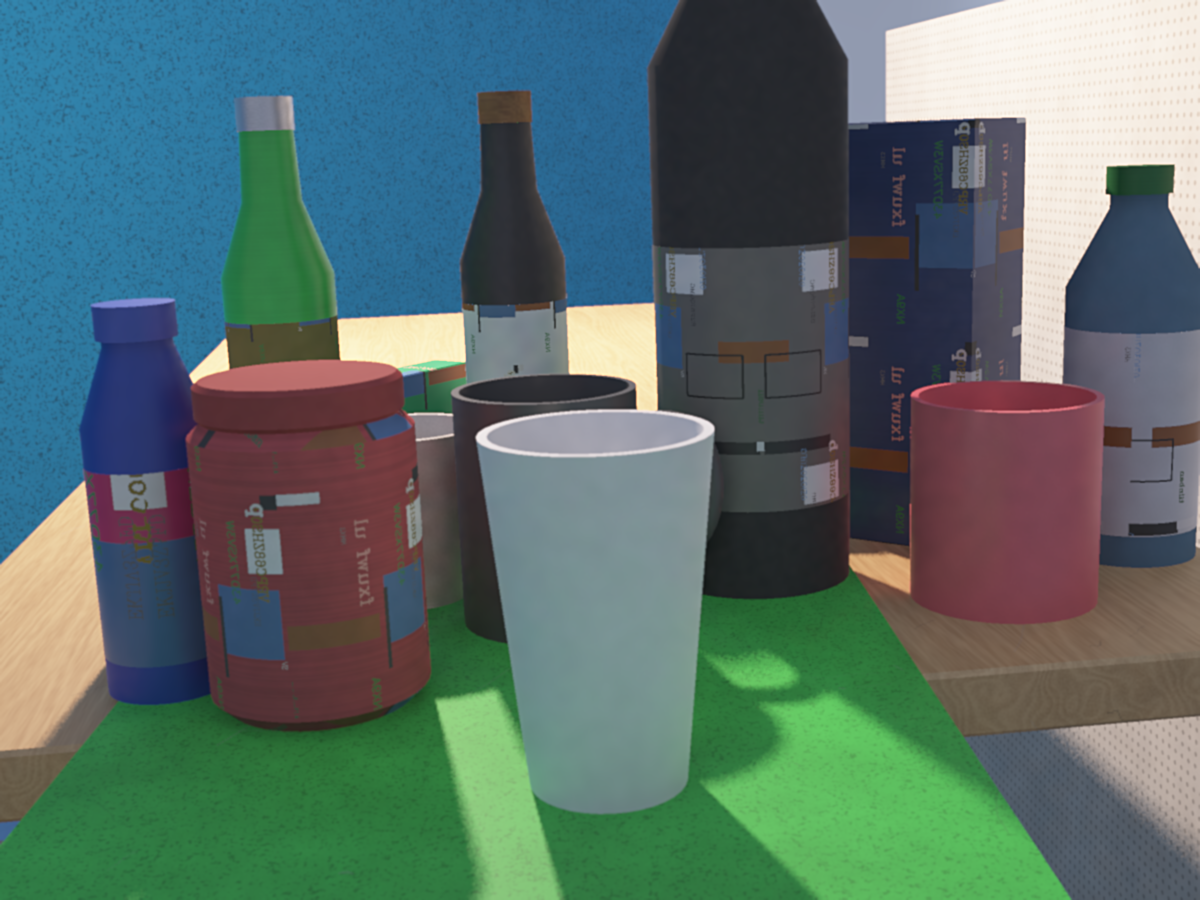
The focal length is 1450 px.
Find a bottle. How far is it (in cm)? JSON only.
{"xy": [1140, 368], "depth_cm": 65.8}
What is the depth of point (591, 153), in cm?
461.1
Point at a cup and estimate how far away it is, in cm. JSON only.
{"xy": [601, 596], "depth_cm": 42.2}
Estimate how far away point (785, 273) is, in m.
0.62
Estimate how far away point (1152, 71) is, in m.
1.20
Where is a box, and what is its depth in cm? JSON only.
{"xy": [926, 287], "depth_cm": 69.5}
